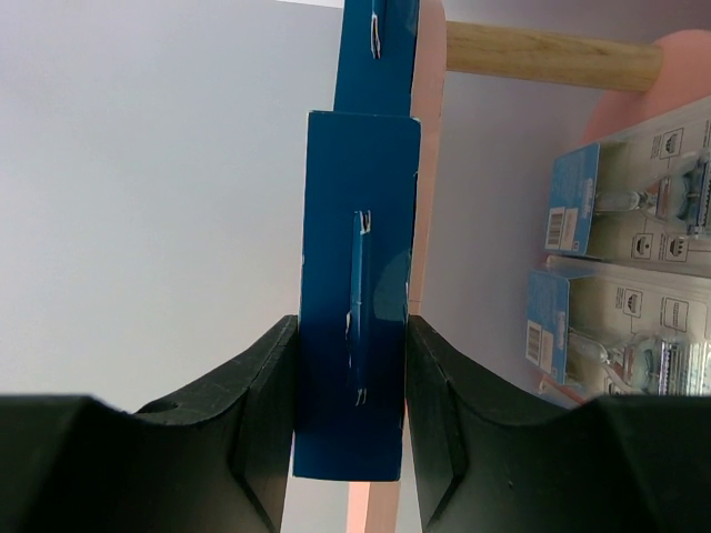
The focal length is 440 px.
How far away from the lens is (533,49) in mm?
275

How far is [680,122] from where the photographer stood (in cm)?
25.2

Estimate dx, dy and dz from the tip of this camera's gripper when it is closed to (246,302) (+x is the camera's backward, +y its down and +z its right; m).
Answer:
(-0.244, 0.015, -0.093)

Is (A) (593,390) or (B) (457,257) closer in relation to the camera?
(A) (593,390)

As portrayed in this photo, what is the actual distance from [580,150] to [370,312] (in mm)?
271

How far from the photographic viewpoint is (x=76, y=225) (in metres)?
0.38

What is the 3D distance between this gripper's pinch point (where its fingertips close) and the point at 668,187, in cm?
20.5

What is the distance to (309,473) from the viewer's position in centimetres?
13.2

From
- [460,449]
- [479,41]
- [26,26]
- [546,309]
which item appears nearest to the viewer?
[460,449]

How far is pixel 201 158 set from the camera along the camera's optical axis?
0.39 meters

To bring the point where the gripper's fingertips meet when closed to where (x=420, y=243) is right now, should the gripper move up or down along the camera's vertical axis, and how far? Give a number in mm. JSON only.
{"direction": "up", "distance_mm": 29}

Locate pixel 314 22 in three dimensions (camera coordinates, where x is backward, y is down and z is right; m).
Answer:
(-0.391, -0.218, -0.034)

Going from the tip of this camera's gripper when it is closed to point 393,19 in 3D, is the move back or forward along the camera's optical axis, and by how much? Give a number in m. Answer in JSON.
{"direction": "forward", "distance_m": 0.040}

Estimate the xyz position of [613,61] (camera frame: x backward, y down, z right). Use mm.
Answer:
(-277, -130, 167)

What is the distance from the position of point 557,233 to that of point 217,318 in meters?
0.30

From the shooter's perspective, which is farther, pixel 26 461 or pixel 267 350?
pixel 267 350

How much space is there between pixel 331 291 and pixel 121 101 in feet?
1.17

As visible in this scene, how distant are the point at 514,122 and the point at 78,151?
1.267ft

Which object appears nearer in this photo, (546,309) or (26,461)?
(26,461)

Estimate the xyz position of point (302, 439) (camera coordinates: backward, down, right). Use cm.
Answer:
(-13.2, 5.3, -1.5)

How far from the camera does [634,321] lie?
10.40 inches

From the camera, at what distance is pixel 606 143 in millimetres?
309

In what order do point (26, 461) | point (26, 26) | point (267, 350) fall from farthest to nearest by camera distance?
point (26, 26) → point (267, 350) → point (26, 461)

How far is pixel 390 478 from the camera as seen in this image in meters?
0.13

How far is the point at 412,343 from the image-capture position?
120 mm

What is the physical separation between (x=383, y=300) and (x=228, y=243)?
28.8cm

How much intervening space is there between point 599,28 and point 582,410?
453 mm
